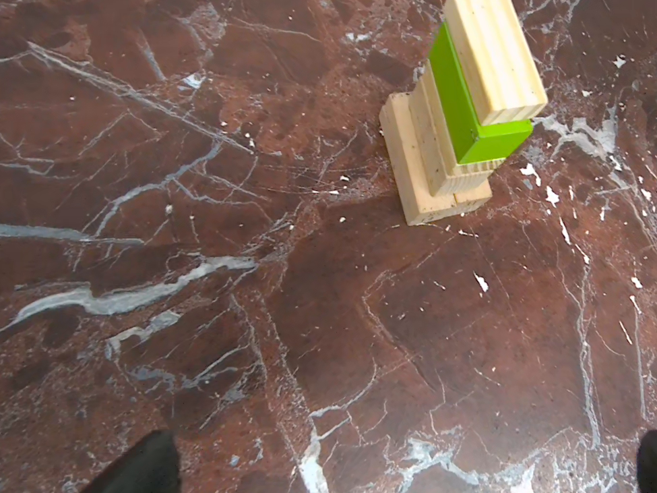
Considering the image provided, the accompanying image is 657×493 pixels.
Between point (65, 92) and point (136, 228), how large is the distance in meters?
0.09

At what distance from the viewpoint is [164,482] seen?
103 mm

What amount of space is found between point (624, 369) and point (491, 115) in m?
0.20

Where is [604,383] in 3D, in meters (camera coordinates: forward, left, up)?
(0.274, -0.179, -0.083)

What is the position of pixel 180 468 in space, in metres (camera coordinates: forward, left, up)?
(0.254, 0.069, -0.101)

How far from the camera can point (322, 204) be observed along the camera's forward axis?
0.945 feet

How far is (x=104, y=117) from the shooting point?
11.44 inches

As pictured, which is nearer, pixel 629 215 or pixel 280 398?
pixel 280 398

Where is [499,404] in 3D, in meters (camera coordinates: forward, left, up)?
(0.268, -0.105, -0.089)

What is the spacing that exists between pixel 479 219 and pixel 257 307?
0.15 m

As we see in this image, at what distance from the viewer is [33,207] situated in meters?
0.28

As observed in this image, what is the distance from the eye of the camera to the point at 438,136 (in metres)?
0.24

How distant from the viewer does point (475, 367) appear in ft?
0.89

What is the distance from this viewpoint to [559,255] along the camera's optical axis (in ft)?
0.95

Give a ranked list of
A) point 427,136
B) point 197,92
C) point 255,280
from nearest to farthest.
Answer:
point 427,136 → point 255,280 → point 197,92

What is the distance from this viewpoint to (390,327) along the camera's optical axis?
0.27 m

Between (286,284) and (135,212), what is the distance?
92 millimetres

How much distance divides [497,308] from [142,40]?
27.6cm

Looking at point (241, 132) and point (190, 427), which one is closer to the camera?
point (190, 427)

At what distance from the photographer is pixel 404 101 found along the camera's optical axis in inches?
10.83

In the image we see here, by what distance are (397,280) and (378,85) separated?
0.13m

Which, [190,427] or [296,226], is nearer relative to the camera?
[190,427]

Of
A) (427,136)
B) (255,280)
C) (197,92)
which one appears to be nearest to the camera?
(427,136)
